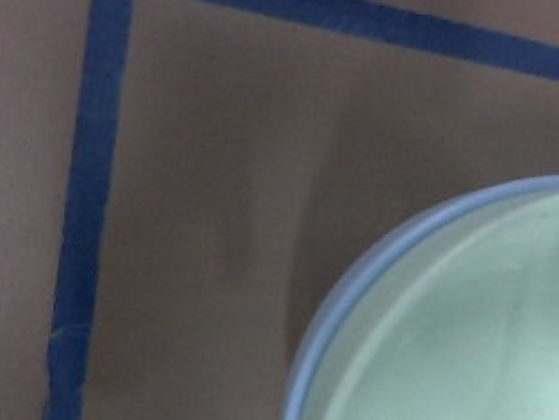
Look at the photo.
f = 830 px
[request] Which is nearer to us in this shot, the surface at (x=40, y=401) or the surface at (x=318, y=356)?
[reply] The surface at (x=318, y=356) is the nearer one.
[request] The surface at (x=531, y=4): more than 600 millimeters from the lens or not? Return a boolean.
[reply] False
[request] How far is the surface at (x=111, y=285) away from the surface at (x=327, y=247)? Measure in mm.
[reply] I'd say 59 millimeters.
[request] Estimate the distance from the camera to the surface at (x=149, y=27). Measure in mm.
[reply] 219 millimeters, roughly.
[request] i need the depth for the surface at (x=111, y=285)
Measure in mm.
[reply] It's 224 millimeters away.
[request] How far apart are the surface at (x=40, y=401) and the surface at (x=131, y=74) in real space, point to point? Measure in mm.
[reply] About 88 millimeters, straight-line.
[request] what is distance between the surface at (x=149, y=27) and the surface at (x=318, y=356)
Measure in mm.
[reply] About 94 millimeters apart.
